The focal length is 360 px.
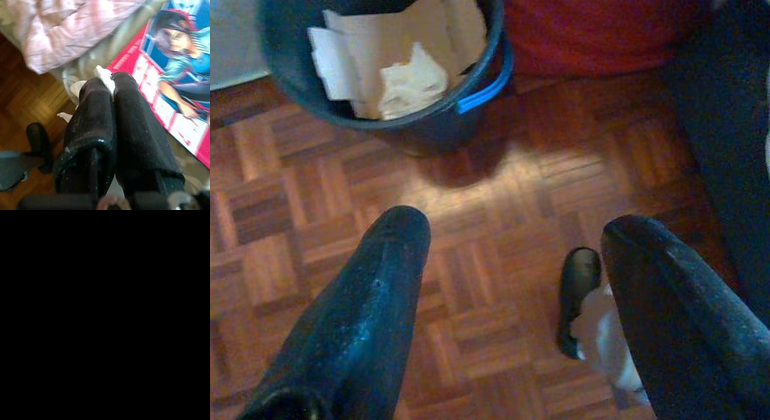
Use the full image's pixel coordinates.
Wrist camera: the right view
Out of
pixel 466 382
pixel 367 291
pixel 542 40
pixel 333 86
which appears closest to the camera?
pixel 367 291

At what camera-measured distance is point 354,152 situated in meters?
0.682

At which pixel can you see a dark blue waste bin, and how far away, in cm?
(456, 115), 42.7 cm

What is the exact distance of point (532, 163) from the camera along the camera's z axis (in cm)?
66.1

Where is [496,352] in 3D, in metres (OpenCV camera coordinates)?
(0.010, 0.259, 0.651)

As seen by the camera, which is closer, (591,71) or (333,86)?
(333,86)

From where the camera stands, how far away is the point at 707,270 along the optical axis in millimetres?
69

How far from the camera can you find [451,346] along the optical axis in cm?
65.7

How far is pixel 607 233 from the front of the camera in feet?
0.326

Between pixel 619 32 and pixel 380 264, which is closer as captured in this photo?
pixel 380 264

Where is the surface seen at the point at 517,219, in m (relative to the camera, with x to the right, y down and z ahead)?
(0.047, 0.015, 0.659)

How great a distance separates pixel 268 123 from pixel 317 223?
223 millimetres

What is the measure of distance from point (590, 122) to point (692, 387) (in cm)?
64.0

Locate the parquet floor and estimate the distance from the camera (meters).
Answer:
(499, 202), 0.662 meters

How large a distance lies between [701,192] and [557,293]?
318mm

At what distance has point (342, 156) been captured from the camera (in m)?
0.683

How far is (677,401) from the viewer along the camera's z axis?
68 mm

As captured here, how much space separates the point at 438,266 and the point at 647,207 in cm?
39.8

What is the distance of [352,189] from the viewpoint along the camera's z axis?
0.680m
